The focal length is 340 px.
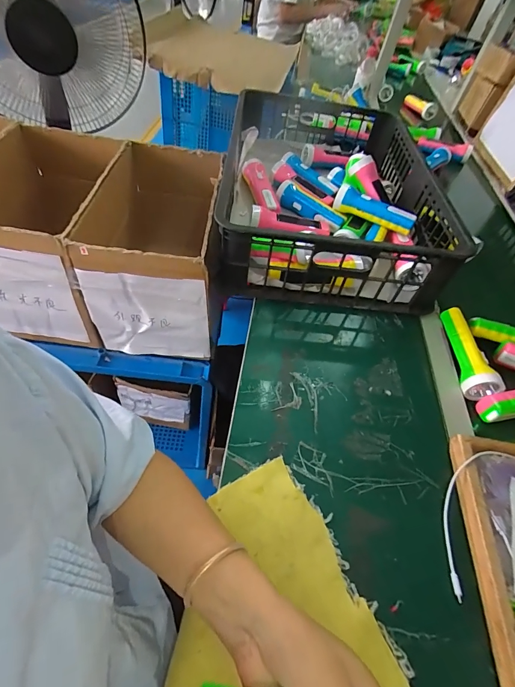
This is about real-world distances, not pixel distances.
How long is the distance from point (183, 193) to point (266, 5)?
1694 mm

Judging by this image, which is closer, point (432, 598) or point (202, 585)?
point (202, 585)

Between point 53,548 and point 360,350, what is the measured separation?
0.466 m

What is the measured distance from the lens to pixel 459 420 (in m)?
0.502

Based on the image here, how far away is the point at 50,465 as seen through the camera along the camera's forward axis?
200mm

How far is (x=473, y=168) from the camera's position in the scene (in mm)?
1057

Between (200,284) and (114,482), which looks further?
(200,284)

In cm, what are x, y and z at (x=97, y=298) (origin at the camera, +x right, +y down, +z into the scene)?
(-27.2, -7.7, 57.7)

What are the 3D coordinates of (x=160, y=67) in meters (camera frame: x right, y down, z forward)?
(-0.328, -0.933, 1.148)

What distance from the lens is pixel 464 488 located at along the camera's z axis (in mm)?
404

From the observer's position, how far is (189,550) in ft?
0.919

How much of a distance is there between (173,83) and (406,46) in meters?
1.546

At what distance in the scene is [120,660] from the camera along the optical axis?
293mm

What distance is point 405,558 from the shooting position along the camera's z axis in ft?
1.222

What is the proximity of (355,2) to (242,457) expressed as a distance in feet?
8.368

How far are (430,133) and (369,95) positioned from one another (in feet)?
0.869

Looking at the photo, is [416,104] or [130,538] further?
[416,104]

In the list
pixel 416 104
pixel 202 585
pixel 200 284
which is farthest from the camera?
pixel 416 104

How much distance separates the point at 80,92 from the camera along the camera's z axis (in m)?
0.776

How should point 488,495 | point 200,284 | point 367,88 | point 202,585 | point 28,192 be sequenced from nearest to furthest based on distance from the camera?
point 202,585 → point 488,495 → point 200,284 → point 28,192 → point 367,88

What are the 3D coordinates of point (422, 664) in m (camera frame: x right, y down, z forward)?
(0.154, 0.301, 0.319)

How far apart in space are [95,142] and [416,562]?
2.946 feet

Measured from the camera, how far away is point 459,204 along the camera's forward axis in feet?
3.662
